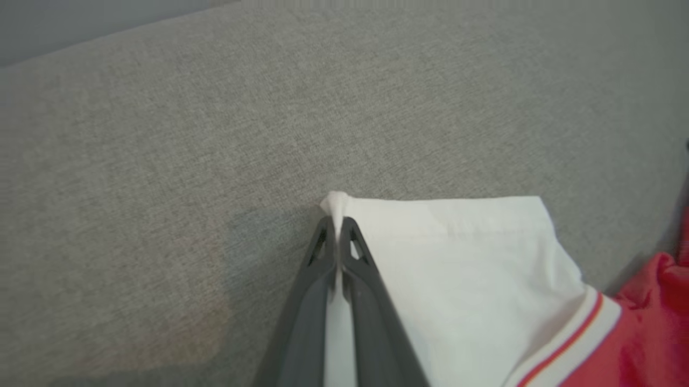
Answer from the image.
1. Are the camera and the spot at pixel 199,259 separated by more than 41 millimetres? Write 1 for yes and 0 for no.
1
2. Give the depth of the spot at pixel 183,202 relative to the camera. Use millimeters.
101 millimetres
3. In this picture, how far from the camera is the spot at pixel 76,53? Use millimeters.
111 millimetres
4. Check whether the distance from the camera to the spot at pixel 199,130 exceeds 50 millimetres. Write 1 for yes and 0 for no.
1
5. checking depth order, the spot at pixel 507,269 or the spot at pixel 520,115 nearer the camera?
the spot at pixel 507,269
6. I'd like to know the distance between the spot at pixel 183,202 and the spot at pixel 199,259. Use millimeters.
23 millimetres
7. what's the real distance the spot at pixel 353,181 to the spot at pixel 520,115
Use millimeters.
128 millimetres
